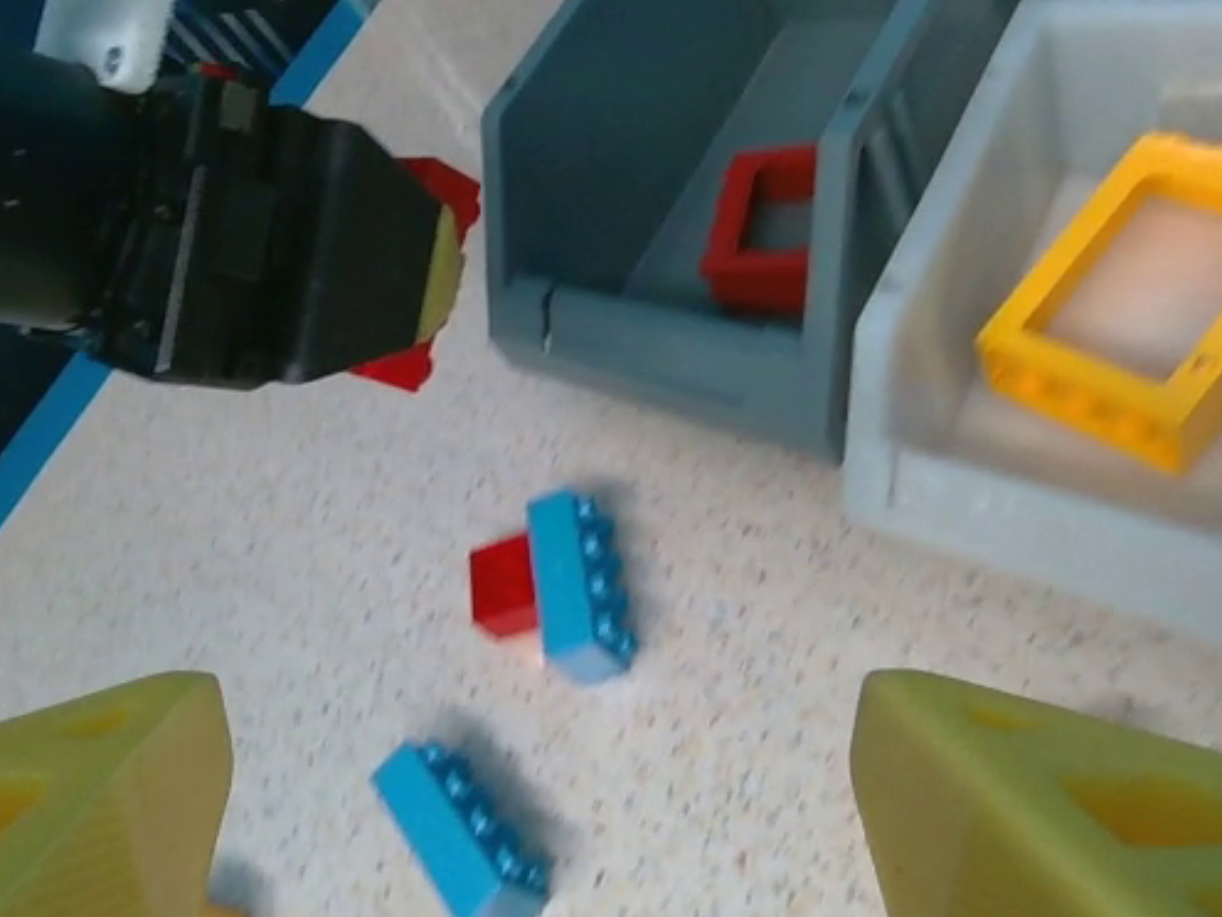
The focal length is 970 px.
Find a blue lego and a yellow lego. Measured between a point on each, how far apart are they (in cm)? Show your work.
Blue lego: pixel (489, 883), depth ≈ 29.1 cm
Yellow lego: pixel (1151, 420), depth ≈ 27.4 cm
Gap in the image plane ≈ 23.7 cm
Depth gap = 29.1 − 27.4 = 1.7 cm
Straight-line distance = √(gap in the image plane² + depth gap²) = √(23.7² + 1.7²) = 23.8 cm
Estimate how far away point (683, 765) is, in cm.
31.4
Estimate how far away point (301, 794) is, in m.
0.377
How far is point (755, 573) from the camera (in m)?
0.340
